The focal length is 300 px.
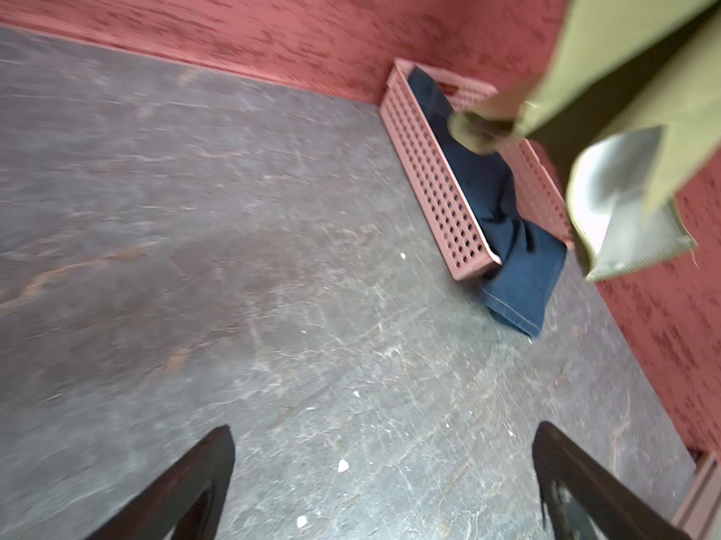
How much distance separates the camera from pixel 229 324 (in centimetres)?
29.3

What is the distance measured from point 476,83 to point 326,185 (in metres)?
0.371

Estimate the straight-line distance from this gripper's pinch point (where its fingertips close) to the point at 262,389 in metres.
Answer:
0.214

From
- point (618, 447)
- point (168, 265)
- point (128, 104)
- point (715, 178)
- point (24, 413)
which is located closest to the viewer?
point (24, 413)

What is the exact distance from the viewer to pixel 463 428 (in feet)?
1.119

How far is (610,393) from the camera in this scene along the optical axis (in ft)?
1.534

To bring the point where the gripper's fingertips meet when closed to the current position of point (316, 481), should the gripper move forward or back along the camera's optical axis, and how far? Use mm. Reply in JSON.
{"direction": "forward", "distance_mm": 173}

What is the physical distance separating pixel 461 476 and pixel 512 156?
0.506 meters

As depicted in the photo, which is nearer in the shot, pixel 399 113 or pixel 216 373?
pixel 216 373

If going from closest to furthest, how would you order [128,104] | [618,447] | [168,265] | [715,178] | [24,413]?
1. [24,413]
2. [168,265]
3. [128,104]
4. [618,447]
5. [715,178]

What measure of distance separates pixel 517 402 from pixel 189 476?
0.412 meters

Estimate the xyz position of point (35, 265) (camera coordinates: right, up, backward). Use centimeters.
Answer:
(-25.3, 0.3, -25.9)

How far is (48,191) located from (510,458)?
526mm

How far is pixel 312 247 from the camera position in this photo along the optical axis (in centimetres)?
36.4

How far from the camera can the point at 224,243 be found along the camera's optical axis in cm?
32.5

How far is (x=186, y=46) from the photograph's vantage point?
1.356 ft

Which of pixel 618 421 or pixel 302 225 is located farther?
pixel 618 421

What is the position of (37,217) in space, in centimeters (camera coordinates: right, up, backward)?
(-26.6, 4.1, -27.3)

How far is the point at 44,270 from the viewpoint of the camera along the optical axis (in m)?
0.259

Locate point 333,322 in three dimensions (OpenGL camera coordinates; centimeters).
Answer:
(-2.8, -5.3, -33.4)

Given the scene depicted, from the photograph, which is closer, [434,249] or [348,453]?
[348,453]

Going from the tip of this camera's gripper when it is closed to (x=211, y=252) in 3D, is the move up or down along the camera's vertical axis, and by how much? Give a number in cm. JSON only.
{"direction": "up", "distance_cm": 6.7}

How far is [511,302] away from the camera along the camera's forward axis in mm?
356

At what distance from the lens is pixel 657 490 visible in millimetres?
419

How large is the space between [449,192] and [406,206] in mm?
73

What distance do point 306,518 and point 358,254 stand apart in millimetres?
249

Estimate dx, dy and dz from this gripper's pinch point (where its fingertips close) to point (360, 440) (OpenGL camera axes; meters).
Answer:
(-0.006, -0.103, -0.200)
